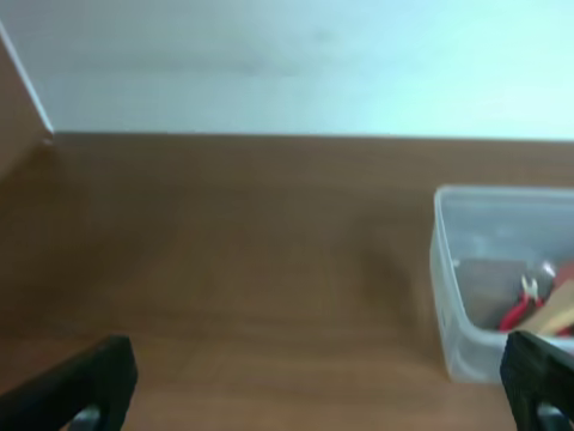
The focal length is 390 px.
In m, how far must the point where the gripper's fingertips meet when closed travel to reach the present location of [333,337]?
0.319

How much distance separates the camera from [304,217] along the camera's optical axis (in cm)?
53.6

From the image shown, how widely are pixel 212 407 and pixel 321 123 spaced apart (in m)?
0.488

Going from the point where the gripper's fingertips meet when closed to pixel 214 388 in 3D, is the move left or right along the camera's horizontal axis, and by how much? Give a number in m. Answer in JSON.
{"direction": "left", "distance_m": 0.075}

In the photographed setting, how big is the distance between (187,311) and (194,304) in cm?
1.1

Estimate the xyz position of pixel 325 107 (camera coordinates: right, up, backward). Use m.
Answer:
(0.068, 0.186, -0.664)

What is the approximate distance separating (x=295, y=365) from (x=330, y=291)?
95mm

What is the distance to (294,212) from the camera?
1.785 ft

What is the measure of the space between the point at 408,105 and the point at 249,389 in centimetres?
50.4

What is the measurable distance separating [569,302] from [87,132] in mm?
796

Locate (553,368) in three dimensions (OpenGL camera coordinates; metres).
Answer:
(0.052, -0.030, -0.071)

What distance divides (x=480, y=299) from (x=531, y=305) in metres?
0.051

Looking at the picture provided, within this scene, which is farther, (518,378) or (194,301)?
(194,301)

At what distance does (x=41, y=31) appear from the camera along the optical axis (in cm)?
65.0

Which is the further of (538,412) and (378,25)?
(378,25)

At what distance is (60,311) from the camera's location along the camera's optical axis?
1.474 feet

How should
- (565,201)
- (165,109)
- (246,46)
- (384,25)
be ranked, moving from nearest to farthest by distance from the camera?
1. (565,201)
2. (384,25)
3. (246,46)
4. (165,109)

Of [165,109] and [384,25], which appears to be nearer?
[384,25]

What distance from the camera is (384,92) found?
24.85 inches

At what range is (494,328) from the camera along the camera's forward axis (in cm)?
38.7

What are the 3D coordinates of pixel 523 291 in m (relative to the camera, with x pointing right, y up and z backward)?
(0.262, -0.084, -0.407)

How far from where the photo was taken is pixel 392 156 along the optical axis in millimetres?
632

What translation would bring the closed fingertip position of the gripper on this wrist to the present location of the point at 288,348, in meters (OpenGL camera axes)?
(-0.005, -0.100, -0.297)

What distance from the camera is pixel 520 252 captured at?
1.456ft

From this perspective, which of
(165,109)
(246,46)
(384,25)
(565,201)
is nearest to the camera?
(565,201)

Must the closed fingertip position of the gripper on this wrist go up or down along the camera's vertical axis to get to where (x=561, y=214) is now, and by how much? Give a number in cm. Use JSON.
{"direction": "up", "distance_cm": 3.5}

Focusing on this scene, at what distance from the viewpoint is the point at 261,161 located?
64.3 centimetres
